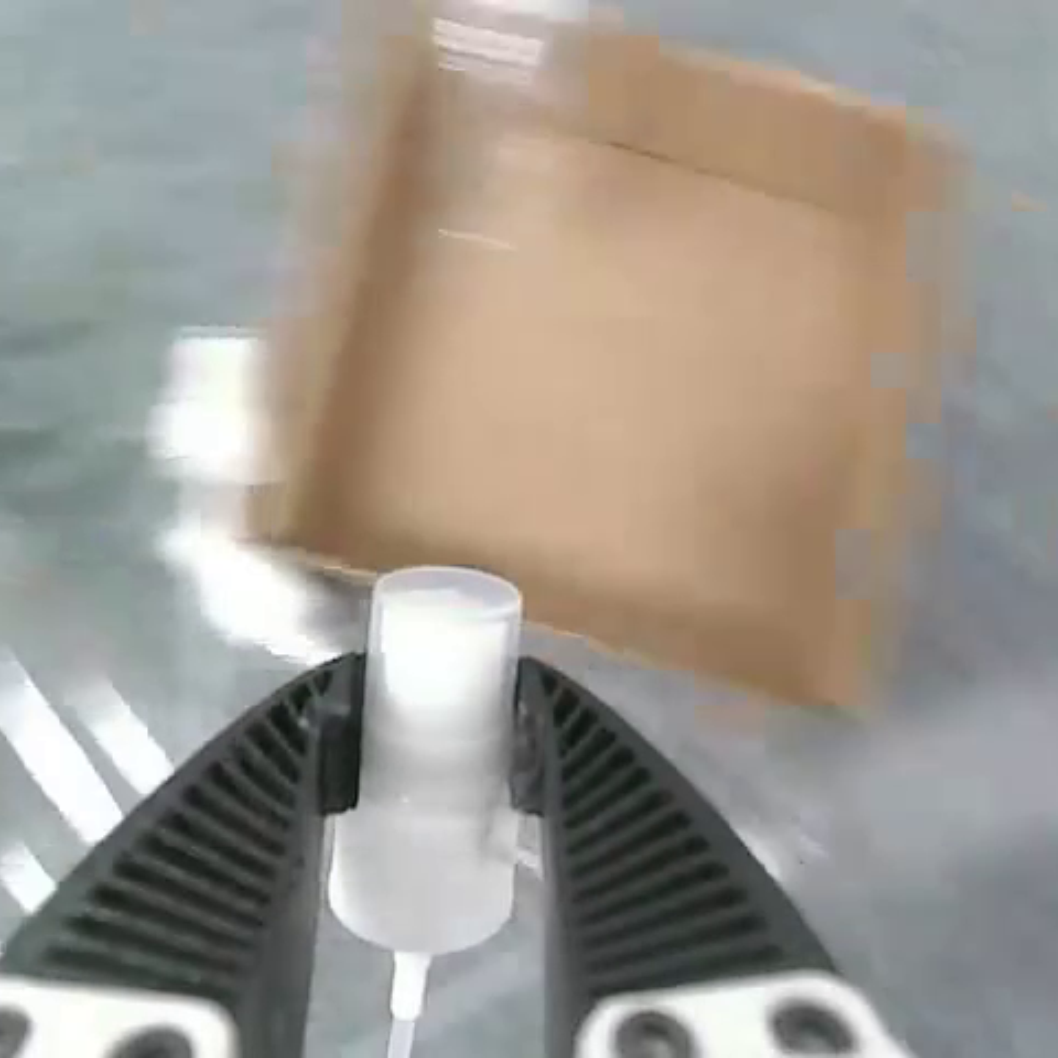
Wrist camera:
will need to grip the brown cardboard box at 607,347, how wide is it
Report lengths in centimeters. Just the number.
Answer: 18.7
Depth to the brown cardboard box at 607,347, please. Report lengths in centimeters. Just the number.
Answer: 31.8
